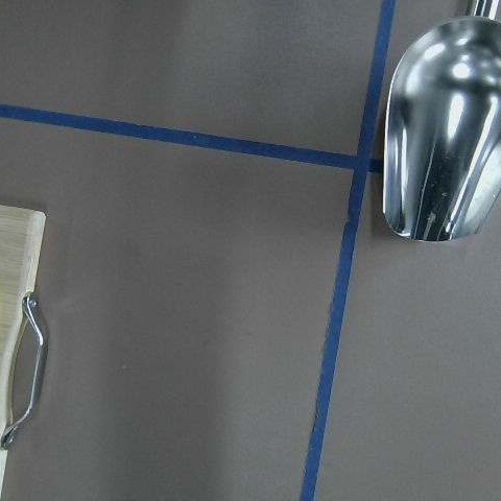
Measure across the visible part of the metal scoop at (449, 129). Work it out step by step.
Real size ≈ 14.7 cm
Edge pixels: (406, 236), (494, 20)
Apparent size = √((494 - 406)² + (236 - 20)²) = 233 px
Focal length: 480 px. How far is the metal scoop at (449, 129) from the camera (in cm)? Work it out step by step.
Distance = focal length × real size / apparent size = 480 × 14.7 / 233 = 30.3 cm
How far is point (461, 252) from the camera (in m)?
0.350
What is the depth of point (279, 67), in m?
0.356
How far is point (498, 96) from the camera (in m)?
0.316
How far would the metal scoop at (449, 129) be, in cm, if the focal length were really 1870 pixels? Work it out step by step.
Distance = focal length × real size / apparent size = 1870 × 14.7 / 233 = 118.0 cm
